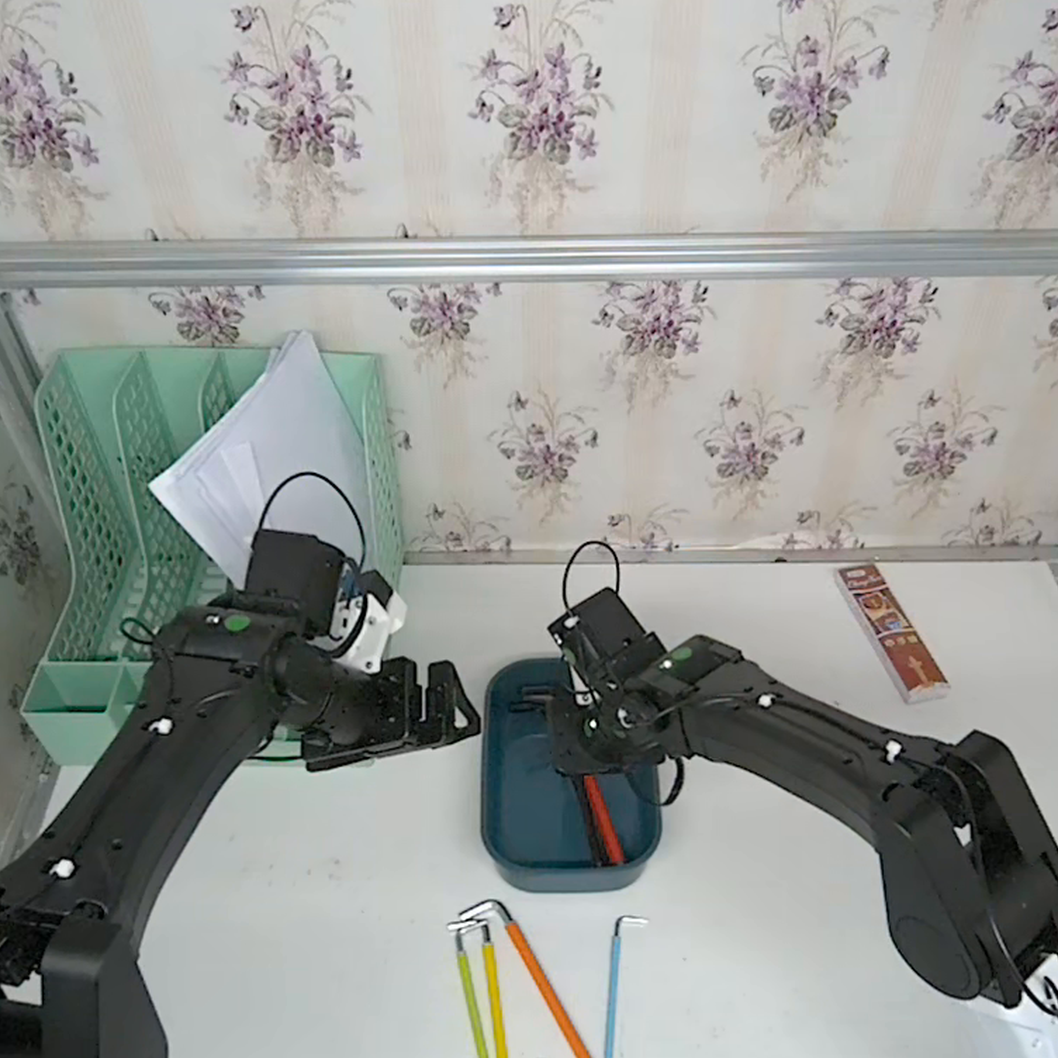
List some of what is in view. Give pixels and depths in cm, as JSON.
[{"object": "yellow handled hex key", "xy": [495, 999], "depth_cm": 88.8}, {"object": "orange handled hex key", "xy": [519, 940], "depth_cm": 92.2}, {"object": "blue handled hex key", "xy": [615, 943], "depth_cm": 92.5}, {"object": "green handled hex key", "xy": [456, 932], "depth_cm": 92.8}]
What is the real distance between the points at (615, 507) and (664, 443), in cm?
10.3
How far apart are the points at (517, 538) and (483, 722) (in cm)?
47.9
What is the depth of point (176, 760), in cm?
53.5
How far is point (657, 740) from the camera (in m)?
0.738
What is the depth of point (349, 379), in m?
1.058
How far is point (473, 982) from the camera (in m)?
0.900
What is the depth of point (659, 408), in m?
1.131
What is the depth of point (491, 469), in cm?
118.1
